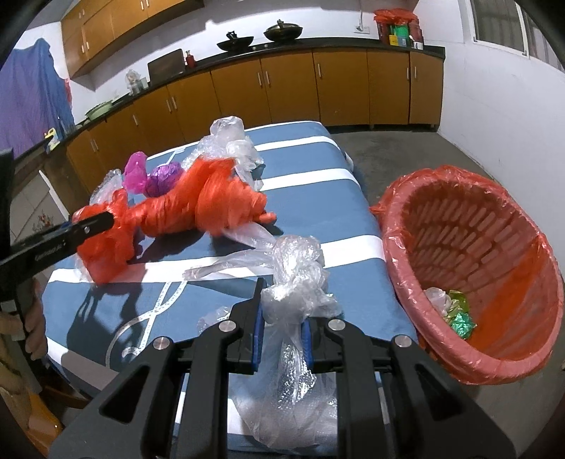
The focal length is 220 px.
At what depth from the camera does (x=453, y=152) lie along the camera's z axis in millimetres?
1259

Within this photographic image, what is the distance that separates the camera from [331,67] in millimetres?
1238

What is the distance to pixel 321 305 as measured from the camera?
9.1 cm

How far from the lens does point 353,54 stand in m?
1.151

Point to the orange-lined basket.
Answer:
(470, 268)

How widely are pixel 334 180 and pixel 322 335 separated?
223 millimetres

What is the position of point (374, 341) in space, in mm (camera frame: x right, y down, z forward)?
(36, 43, 71)

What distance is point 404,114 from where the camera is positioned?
145.5cm

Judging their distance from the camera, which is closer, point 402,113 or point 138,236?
point 138,236

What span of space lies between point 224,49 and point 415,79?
1.598 meters

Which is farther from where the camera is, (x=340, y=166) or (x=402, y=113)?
(x=402, y=113)

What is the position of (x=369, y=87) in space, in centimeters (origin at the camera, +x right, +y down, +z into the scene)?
(67.3, -110.5, 132.9)

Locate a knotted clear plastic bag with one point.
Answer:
(297,282)

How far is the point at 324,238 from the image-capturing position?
0.200m

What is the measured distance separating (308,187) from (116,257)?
249 mm

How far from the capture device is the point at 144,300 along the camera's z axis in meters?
0.178

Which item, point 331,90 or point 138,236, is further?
point 331,90

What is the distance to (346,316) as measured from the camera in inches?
5.60

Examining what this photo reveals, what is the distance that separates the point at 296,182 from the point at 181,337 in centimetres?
22.3
